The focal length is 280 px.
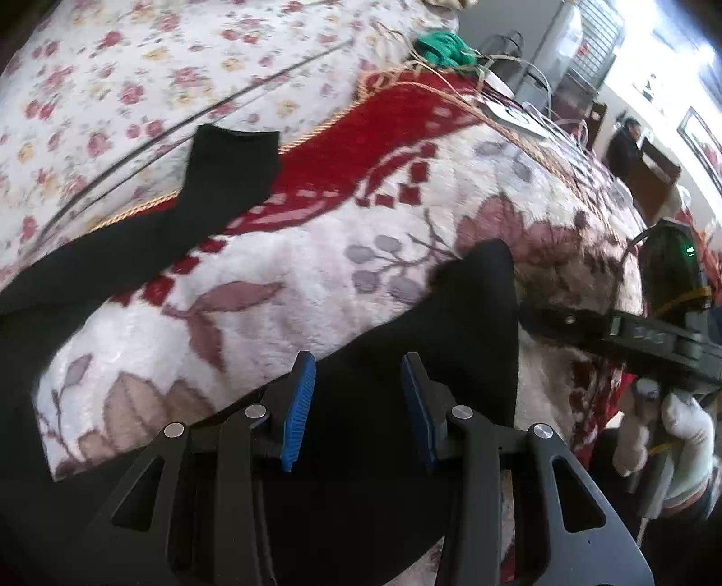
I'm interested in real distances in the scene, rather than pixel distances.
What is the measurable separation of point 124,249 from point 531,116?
58.0 cm

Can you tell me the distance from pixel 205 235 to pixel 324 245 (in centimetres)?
10.1

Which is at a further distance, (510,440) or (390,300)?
(390,300)

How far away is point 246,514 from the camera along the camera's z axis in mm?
41

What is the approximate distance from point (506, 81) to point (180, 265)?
2.564ft

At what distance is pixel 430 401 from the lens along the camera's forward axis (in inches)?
3.30

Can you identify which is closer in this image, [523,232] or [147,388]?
[147,388]

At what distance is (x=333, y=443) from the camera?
0.423ft

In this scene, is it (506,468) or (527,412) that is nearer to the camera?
(506,468)

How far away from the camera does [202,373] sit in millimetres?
133

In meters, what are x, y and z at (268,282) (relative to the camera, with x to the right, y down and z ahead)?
(-0.061, -0.009, 0.185)

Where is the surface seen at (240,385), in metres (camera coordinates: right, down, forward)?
(-0.062, 0.048, 0.134)

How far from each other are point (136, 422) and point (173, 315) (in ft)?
0.243

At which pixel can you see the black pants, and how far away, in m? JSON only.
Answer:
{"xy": [375, 405], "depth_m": 0.143}

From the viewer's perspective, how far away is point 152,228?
0.554 feet

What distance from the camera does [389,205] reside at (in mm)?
296

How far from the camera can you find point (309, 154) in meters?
0.315

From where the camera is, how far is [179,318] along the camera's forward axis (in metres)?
0.151

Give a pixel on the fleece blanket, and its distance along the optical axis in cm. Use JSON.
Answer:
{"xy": [316, 288], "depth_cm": 18.9}
